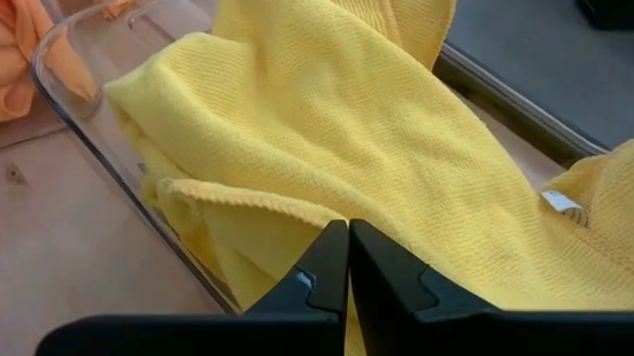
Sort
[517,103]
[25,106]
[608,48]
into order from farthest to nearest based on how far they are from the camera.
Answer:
[608,48], [517,103], [25,106]

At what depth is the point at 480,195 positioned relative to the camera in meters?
0.162

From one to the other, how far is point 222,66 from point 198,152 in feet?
0.149

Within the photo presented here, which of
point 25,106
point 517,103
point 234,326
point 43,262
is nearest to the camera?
point 234,326

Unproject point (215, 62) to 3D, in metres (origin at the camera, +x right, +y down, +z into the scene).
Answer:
(-0.045, -0.051, 0.166)

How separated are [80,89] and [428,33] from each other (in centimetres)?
22.6

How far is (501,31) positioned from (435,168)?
181.6 cm

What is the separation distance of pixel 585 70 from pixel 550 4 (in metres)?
0.452

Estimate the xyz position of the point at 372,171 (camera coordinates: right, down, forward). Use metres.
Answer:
(0.024, -0.003, 0.160)

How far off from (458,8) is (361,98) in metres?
1.841

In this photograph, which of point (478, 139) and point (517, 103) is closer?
point (478, 139)

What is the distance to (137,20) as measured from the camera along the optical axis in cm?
30.8

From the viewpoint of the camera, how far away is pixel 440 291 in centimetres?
6.7

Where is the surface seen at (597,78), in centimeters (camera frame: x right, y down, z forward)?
(120.7, -42.6, 157.5)

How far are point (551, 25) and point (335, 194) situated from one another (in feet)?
6.767

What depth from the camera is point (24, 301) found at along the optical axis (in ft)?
0.643

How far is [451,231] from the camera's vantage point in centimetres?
15.1

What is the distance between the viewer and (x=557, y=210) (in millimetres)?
163

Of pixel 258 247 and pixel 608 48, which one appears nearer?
pixel 258 247

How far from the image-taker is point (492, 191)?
0.538 ft

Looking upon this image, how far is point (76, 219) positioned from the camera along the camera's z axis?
0.220 meters

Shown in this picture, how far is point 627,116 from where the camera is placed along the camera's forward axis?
4.862 feet

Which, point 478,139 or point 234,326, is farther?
point 478,139
